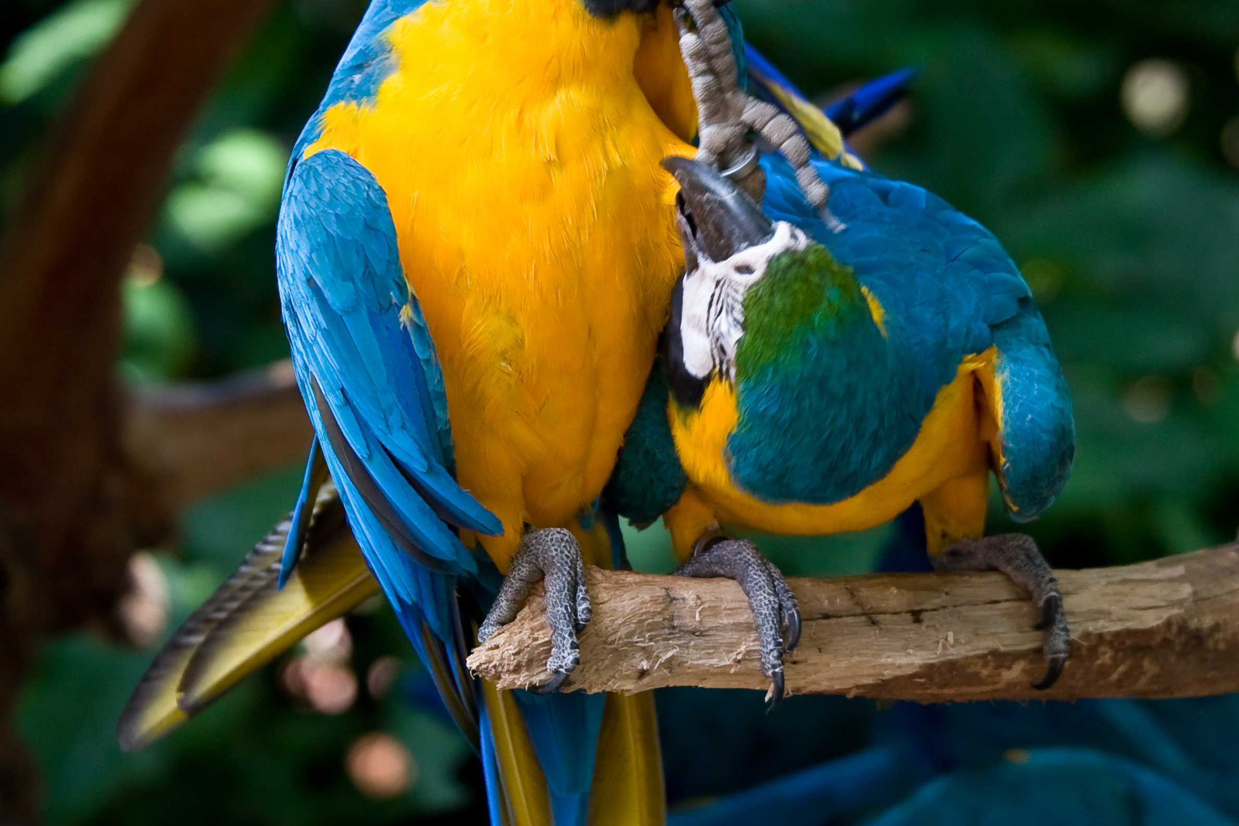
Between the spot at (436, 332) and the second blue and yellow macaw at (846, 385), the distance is 183 mm.
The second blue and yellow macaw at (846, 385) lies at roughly 876 mm from the camera.
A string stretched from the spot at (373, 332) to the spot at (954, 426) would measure 269 mm.
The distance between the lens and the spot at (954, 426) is 939 mm.
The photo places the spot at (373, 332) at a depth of 868 mm.
